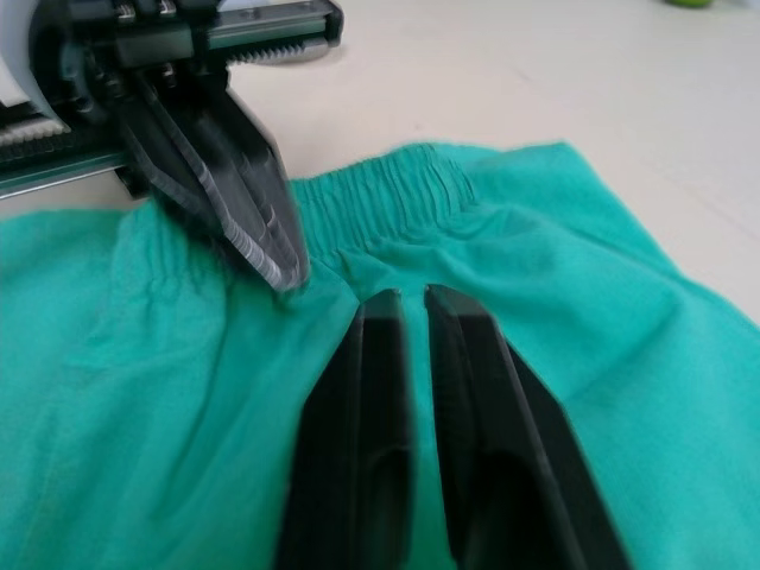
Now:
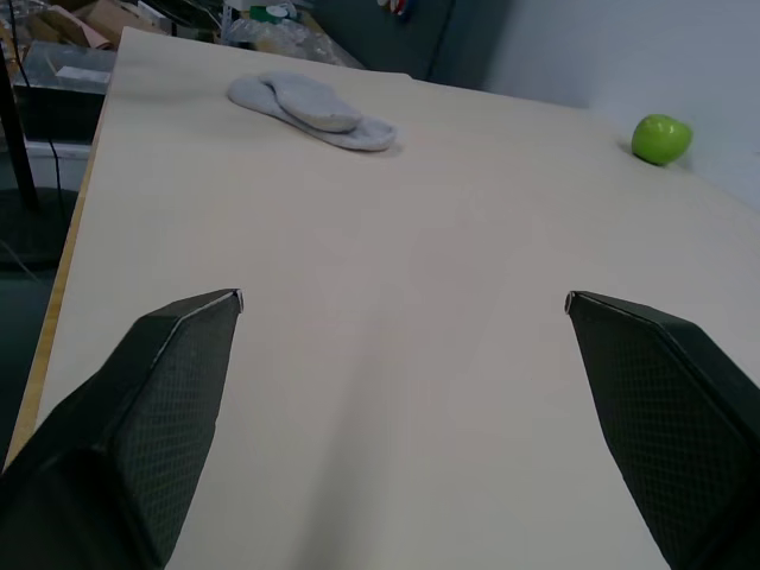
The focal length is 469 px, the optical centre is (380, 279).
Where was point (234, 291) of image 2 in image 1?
on the gripper
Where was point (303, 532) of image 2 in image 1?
out of view
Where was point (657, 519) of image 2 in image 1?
on the gripper
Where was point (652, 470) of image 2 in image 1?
on the gripper
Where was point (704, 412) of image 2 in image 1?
on the gripper
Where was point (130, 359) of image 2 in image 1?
on the gripper
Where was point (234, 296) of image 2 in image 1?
on the gripper
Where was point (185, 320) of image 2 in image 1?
on the gripper
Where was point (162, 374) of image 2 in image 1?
on the gripper
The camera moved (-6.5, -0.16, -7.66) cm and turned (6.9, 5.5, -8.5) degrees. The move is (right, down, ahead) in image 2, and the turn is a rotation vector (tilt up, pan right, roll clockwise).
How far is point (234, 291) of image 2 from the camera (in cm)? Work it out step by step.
Match in image 1: it moves with the camera, so can't triangulate
Estimated depth: about 10.0 cm
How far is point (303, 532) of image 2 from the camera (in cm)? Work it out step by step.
Match in image 1: out of view, so can't triangulate
Estimated depth: about 15.6 cm
